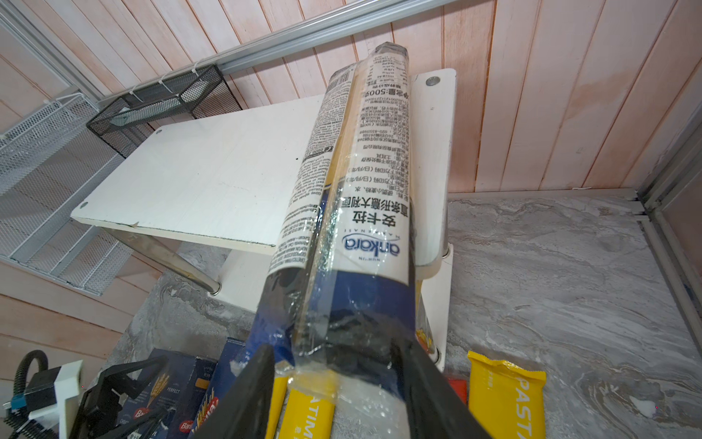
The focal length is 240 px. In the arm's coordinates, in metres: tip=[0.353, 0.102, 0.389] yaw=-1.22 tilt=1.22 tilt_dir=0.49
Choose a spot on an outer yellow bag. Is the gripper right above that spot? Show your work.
Outer yellow bag: pixel (505, 397)
Spot straight below the gripper: (331, 355)
Offset right in the picture ≈ 0.119 m
Offset up in the picture ≈ 0.019 m (measured in the arm's xy plane; from this camera angle, the point appears below the landing spot)
Picture right, in the arm's axes = (cos(yaw), sin(yaw)) = (cos(-1.22), sin(-1.22)) = (0.344, -0.939)
Picture up, in the arm's axes = (-sin(yaw), cos(yaw)) = (0.939, 0.344)
Move = offset right × picture right + offset up × picture up = 0.119 × (0.344, -0.939) + 0.019 × (0.939, 0.344) = (0.059, -0.105) m
New position = tip + move = (0.353, 0.102) + (0.059, -0.105) = (0.412, -0.003) m
Distance to move = √(0.059² + (-0.105)²) = 0.120 m
Lined up (within 0.02 m)? 0.120 ≥ 0.02, so no
